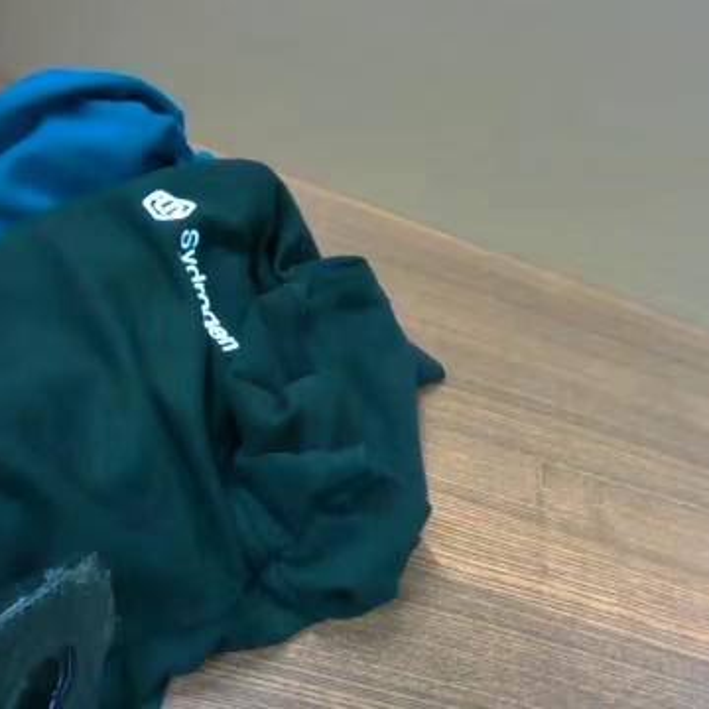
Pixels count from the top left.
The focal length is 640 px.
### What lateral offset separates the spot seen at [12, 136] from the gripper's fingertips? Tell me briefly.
200 millimetres to the left or so.

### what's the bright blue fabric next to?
the dark green garment

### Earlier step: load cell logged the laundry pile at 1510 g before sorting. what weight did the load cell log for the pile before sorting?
1510 g

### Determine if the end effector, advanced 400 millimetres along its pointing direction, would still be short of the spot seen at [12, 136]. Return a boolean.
false

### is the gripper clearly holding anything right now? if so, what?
nothing clearly held

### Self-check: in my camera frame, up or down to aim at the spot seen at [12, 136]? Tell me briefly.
Up, in the image.

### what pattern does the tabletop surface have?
streaky wood grain

